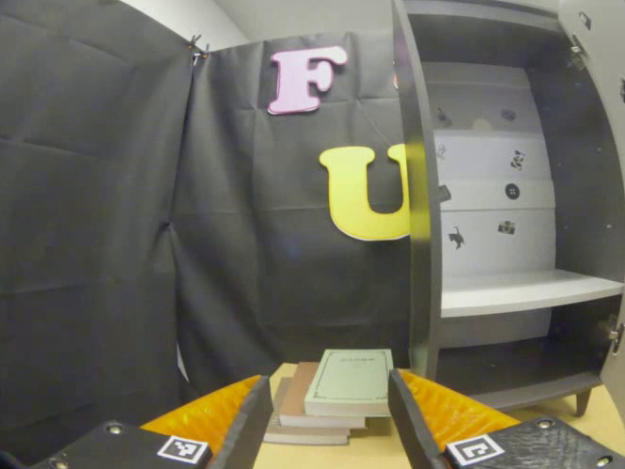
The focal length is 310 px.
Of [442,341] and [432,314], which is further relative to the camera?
[442,341]

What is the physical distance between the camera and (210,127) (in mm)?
991

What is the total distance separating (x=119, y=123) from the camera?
741mm

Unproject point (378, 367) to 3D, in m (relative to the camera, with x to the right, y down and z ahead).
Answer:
(0.149, 0.354, 0.624)

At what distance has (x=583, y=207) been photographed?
0.456m

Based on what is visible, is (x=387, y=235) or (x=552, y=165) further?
(x=387, y=235)

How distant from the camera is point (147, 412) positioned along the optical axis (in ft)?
2.286

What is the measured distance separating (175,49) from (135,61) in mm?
262

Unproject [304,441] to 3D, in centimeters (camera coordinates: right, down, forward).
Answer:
(-2.3, 48.2, 47.9)

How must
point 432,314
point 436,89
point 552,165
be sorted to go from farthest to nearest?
point 436,89
point 552,165
point 432,314

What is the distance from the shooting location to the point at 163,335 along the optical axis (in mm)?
857

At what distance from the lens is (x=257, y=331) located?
0.983 meters

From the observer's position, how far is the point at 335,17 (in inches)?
79.56

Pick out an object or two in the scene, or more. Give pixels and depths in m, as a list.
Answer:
- dark grey cabinet [426, 167]: 0.380 m

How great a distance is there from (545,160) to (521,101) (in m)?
0.202

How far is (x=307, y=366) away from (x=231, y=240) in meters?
0.506

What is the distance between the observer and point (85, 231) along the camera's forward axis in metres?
0.640

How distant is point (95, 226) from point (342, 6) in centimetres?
261.2
